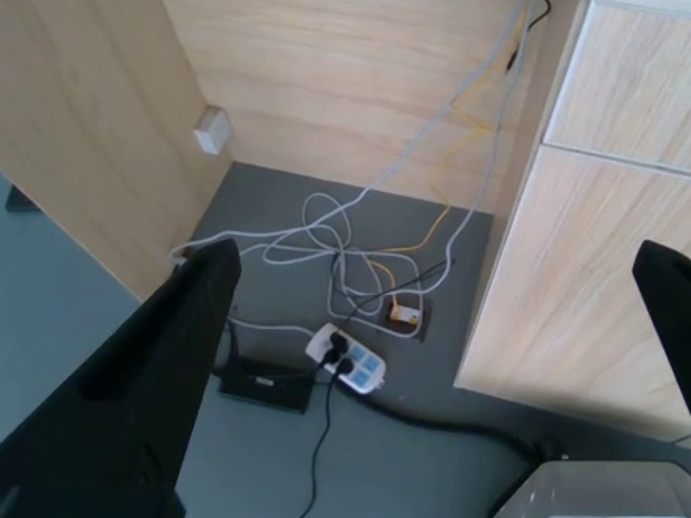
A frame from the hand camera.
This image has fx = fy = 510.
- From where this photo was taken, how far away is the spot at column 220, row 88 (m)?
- 1.151 m.
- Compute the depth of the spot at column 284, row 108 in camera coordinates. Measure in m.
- 1.135 m.
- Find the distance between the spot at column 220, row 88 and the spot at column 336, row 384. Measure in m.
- 0.671 m.
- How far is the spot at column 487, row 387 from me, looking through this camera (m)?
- 0.936 m.
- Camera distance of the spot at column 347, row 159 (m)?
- 1.204 m.
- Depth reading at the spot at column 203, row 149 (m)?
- 1.219 m.
